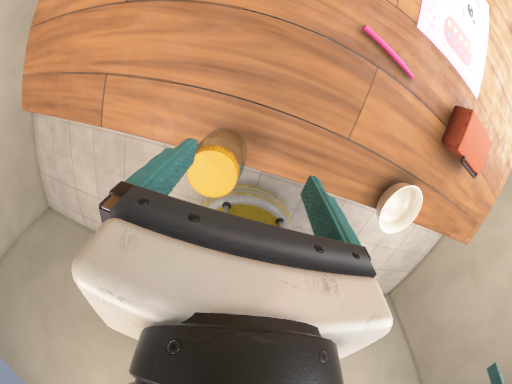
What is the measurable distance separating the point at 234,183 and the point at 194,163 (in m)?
0.052

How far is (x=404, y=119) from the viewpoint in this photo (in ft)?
0.880

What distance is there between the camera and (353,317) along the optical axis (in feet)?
0.156

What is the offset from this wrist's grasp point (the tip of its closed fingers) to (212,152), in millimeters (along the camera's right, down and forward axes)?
(-43, -20, 23)

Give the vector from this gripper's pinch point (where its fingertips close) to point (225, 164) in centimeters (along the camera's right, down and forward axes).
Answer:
(-3.0, -0.8, 3.0)

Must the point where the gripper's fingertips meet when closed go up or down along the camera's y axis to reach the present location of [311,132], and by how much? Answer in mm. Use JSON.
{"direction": "up", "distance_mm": 72}

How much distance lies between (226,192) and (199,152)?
0.058 meters

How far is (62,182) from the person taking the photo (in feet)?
3.860

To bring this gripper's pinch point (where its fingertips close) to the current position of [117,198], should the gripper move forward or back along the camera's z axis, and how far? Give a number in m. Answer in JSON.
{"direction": "back", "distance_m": 0.111}

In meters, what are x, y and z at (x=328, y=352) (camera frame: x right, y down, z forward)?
(0.017, 0.038, 0.033)

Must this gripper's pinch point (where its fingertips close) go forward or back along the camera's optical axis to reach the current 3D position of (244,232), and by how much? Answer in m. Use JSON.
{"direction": "back", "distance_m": 0.114}

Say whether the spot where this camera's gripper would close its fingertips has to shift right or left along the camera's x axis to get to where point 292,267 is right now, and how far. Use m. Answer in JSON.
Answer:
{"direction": "right", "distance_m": 0.017}

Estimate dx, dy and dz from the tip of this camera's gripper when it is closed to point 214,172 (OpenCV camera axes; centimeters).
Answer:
(-4.3, 0.0, 3.5)

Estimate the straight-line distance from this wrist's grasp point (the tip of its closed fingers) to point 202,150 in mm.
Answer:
67

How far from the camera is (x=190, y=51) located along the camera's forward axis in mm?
229

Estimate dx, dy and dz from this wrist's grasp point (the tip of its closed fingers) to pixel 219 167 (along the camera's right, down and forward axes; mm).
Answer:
(-37, -5, 32)

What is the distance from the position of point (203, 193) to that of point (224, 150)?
59 millimetres

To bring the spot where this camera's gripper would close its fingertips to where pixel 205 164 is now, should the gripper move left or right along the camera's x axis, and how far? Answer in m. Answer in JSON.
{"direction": "left", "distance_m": 0.053}

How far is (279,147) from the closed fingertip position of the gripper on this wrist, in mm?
138

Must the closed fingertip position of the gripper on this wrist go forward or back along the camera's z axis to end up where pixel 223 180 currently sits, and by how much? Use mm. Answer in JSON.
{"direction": "forward", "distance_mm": 40}
